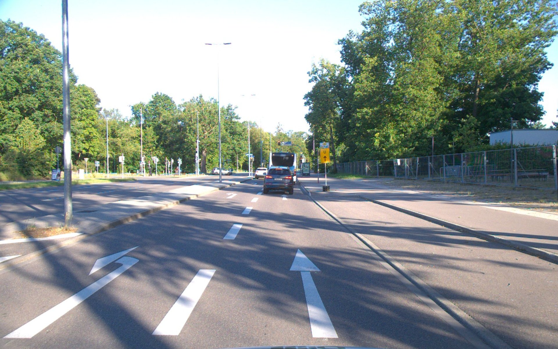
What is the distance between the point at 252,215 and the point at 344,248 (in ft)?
22.6

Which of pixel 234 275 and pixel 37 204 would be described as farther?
pixel 37 204

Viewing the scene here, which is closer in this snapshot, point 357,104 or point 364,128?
point 364,128

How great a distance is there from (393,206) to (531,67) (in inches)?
2356

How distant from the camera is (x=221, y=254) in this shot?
8.51m

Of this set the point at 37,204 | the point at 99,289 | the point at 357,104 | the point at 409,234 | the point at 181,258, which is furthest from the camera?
the point at 357,104

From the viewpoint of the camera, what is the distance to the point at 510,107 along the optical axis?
193ft

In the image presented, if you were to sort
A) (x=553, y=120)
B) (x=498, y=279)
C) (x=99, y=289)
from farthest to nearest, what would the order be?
(x=553, y=120), (x=498, y=279), (x=99, y=289)

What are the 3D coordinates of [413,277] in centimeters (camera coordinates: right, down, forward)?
(192, 148, 689)

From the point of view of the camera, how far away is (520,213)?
44.1 feet

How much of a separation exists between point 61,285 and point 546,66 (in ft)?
241

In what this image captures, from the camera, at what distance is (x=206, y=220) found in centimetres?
1403

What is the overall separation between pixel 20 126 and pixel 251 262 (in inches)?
2350

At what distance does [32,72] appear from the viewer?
58.0 m

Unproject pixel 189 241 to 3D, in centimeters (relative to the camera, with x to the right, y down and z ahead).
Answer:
(-198, 142, 994)

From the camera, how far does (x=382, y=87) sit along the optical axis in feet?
203

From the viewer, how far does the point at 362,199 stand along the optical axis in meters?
22.8

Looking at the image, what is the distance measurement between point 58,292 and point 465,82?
61.3 meters

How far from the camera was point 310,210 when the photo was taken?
61.2 feet

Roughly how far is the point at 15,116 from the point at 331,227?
185 ft

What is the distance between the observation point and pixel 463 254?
830cm

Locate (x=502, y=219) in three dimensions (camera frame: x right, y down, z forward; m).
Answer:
(5.69, 1.19, 12.22)

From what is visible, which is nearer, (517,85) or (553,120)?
(553,120)
